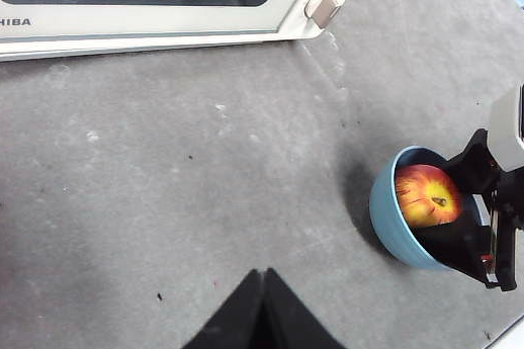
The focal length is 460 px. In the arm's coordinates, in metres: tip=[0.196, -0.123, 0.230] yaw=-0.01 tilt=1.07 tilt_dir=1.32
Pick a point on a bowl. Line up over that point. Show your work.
Bowl: at (384, 211)
Going straight down, the gripper lands: below the image
Gap right in the image ≈ 0.180 m
Gap up in the image ≈ 0.162 m
Image right, in the arm's axes = (cos(yaw), sin(yaw)) = (cos(-0.01), sin(-0.01)) = (1.000, -0.010)
Image up, in the arm's axes = (-sin(yaw), cos(yaw)) = (0.010, 1.000)
Move = gap right * image right + gap up * image up = 0.180 * (1.000, -0.010) + 0.162 * (0.010, 1.000) = (0.182, 0.160) m
Goal = tip + move = (0.196, -0.123) + (0.182, 0.160) = (0.378, 0.037) m
Distance to move = sqrt(0.182^2 + 0.160^2) = 0.242 m
Already lined up (within 0.02 m)? 0.242 >= 0.02, so no
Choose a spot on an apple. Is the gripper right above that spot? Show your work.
Apple: at (428, 196)
Going straight down, the gripper lands: below the image
Gap right in the image ≈ 0.219 m
Gap up in the image ≈ 0.178 m
Image right, in the arm's axes = (cos(yaw), sin(yaw)) = (cos(-0.01), sin(-0.01)) = (1.000, -0.010)
Image up, in the arm's axes = (-sin(yaw), cos(yaw)) = (0.010, 1.000)
Move = gap right * image right + gap up * image up = 0.219 * (1.000, -0.010) + 0.178 * (0.010, 1.000) = (0.221, 0.176) m
Goal = tip + move = (0.196, -0.123) + (0.221, 0.176) = (0.417, 0.053) m
Distance to move = sqrt(0.221^2 + 0.176^2) = 0.283 m
Lined up (within 0.02 m)? 0.283 >= 0.02, so no
